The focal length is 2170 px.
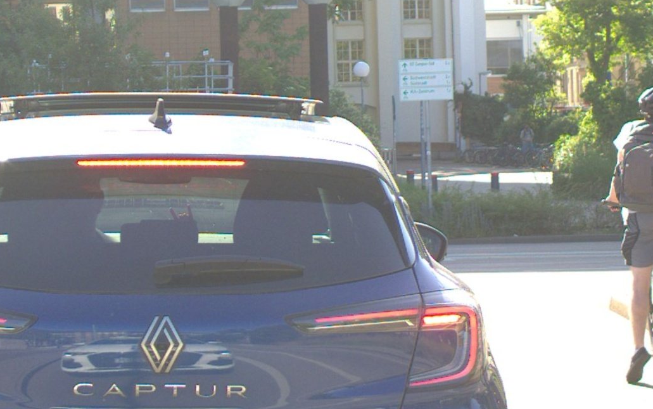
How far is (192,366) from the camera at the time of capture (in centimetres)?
482

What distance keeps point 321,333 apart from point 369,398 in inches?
7.4

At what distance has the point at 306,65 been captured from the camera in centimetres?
6425

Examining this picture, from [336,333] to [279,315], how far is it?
0.14 meters

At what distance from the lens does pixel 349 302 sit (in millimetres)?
5059

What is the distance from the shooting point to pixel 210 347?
4844 millimetres

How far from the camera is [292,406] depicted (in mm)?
4910

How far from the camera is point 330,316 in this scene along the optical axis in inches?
196

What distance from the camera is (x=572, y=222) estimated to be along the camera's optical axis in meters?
40.0

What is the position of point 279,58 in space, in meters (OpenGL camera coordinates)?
(-1.39, 4.26, -63.85)

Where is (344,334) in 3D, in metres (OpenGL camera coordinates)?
(0.04, -0.30, -5.00)

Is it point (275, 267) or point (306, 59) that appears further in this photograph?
point (306, 59)

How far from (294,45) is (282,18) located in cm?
176

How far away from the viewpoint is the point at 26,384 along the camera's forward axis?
4861 mm

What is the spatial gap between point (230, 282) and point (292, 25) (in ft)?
205

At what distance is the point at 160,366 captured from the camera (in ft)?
15.7

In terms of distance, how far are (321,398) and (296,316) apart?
0.63 feet

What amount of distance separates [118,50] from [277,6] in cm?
2536

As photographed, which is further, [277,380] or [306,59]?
[306,59]

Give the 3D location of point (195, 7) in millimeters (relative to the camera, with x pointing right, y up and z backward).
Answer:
(-4789, 7137, -79226)
